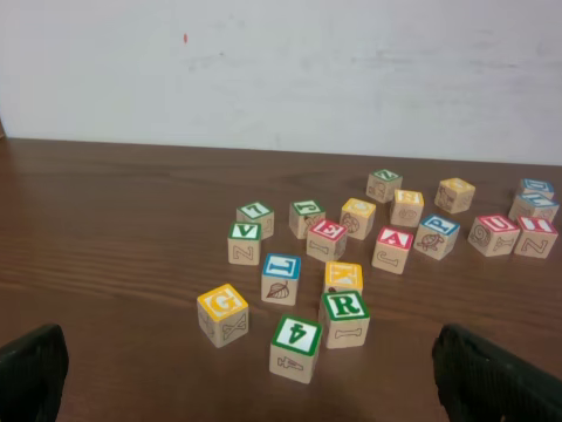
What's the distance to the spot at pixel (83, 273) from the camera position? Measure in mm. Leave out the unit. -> 350
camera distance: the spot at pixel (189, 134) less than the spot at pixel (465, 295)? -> no
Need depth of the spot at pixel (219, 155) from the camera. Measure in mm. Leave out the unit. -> 599
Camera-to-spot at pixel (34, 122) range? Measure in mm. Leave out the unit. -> 631
